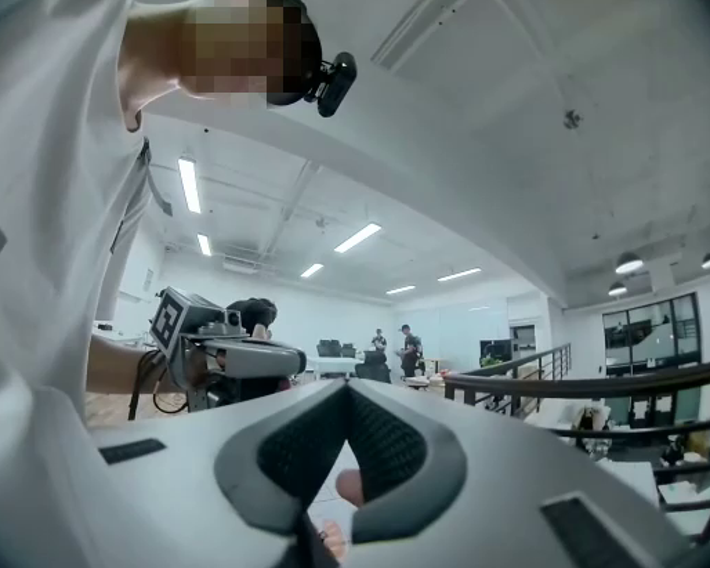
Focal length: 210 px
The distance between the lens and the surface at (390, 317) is 643 cm.
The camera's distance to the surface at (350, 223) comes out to 397 cm.
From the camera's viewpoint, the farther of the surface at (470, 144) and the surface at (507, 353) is the surface at (507, 353).
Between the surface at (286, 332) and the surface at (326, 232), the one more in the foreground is the surface at (326, 232).
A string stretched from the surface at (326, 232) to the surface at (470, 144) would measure 316 cm.
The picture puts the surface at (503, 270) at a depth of 462 cm.
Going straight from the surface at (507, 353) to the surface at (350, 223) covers 349 cm.
